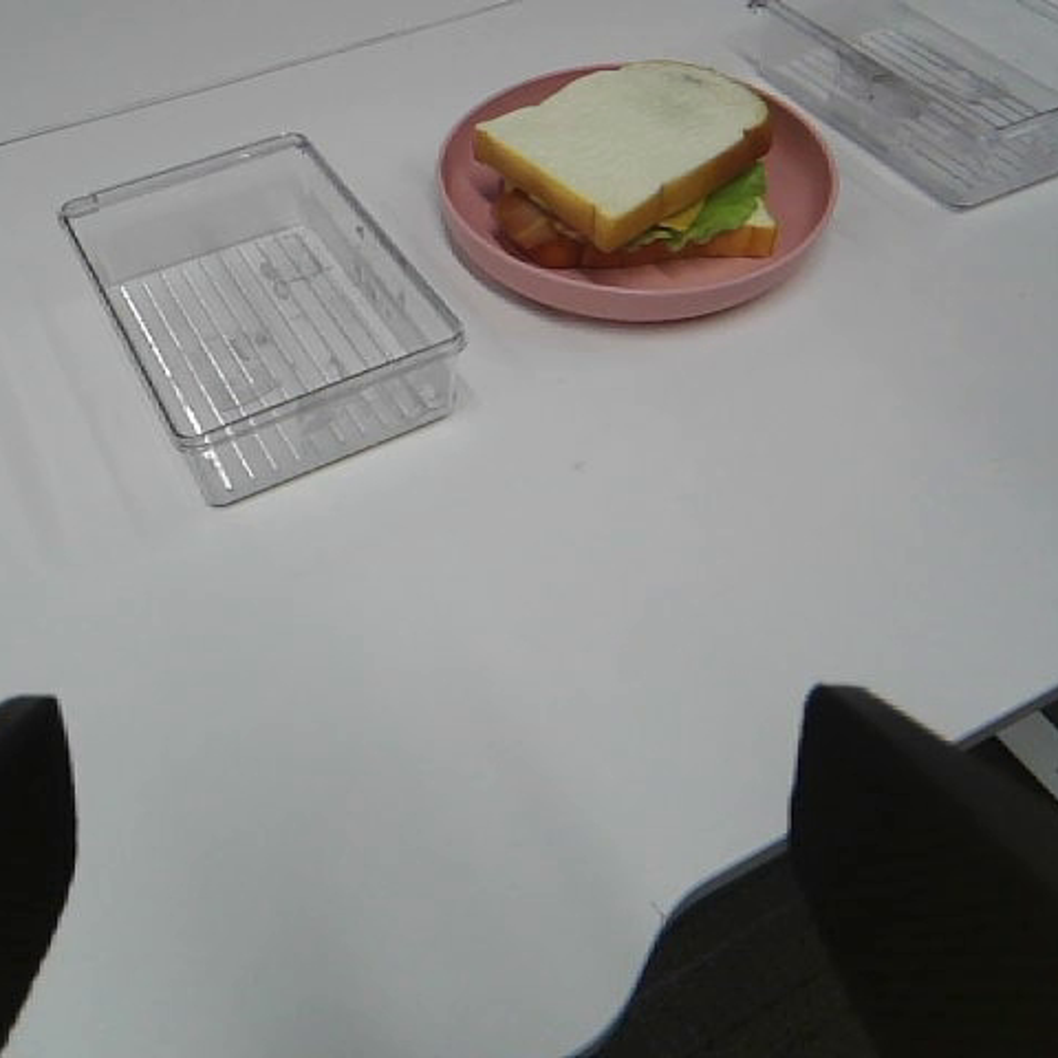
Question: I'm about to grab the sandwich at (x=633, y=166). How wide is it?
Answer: 13 centimetres

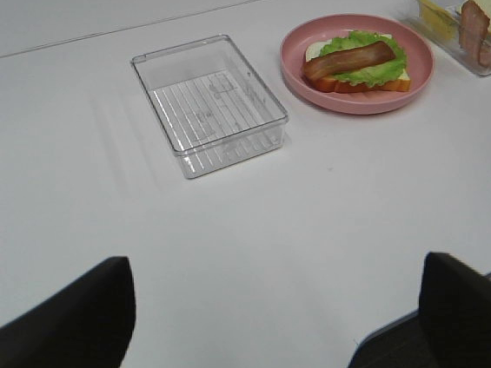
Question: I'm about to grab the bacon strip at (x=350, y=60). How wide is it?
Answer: 3 centimetres

